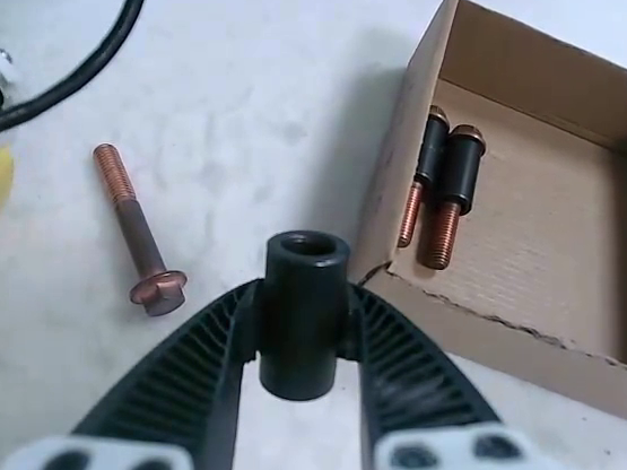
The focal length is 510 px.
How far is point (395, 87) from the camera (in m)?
0.288
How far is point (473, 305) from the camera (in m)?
0.229
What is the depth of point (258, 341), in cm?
12.3
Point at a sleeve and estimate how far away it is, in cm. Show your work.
Location: (306, 339)
Endpoints: (296, 400), (312, 231)
Size in pixels = sqrt((312 - 296)**2 + (400 - 231)**2) = 170 px
True size ~ 4.1 cm
Distance from the camera = focal length * true size / size in pixels = 510 * 4.1 / 170 = 12.3 cm
